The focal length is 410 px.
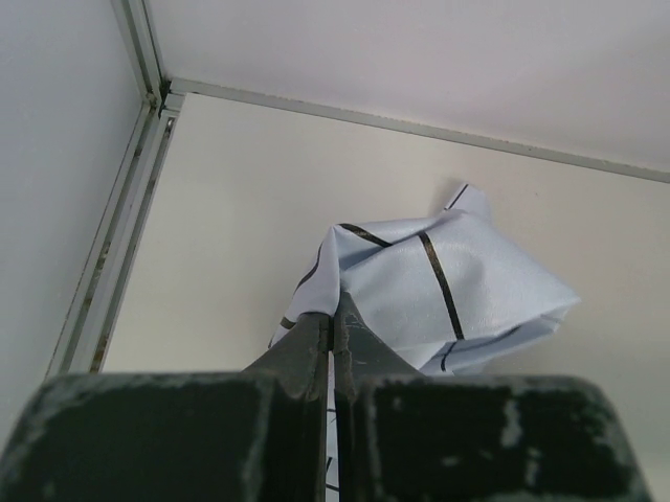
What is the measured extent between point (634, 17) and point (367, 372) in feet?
1.891

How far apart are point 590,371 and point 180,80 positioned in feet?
2.179

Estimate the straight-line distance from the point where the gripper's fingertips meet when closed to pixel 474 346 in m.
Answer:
0.057

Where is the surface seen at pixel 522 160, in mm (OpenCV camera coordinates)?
(283, -140, 621)

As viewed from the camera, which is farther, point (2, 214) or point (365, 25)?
point (365, 25)

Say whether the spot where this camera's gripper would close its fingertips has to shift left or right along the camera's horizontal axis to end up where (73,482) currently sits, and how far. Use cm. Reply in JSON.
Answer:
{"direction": "left", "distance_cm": 1.7}

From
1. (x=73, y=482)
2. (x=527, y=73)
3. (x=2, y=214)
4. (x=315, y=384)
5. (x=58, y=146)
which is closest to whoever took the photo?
(x=73, y=482)

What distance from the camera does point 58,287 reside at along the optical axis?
425 millimetres

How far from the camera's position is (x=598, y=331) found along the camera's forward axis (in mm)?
519

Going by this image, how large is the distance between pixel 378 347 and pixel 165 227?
43.3 centimetres

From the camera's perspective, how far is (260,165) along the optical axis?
52.8cm

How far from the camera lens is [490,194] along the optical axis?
58.1cm

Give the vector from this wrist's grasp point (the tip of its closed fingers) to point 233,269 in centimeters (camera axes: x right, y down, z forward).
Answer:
(-11.6, 0.1, 31.4)

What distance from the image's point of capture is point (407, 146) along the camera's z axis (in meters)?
0.589

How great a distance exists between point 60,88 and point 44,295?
7.91 inches

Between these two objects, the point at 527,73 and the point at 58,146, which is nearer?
the point at 58,146

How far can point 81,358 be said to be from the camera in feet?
1.394

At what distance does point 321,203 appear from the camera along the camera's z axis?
1.712ft

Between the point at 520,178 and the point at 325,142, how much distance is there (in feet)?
0.973

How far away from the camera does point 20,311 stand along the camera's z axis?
1.205 ft

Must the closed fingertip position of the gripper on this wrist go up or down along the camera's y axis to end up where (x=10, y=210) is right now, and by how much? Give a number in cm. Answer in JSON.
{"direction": "up", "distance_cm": 5.3}

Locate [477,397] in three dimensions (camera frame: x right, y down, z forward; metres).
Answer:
(0.011, 0.012, 0.033)

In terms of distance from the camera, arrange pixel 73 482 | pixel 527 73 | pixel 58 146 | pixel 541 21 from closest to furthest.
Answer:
1. pixel 73 482
2. pixel 58 146
3. pixel 541 21
4. pixel 527 73

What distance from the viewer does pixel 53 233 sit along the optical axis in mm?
402

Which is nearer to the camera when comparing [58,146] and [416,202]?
[58,146]

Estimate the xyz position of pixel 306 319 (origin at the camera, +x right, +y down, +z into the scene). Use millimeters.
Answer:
(-9, 19, 114)

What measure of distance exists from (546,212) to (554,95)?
162mm
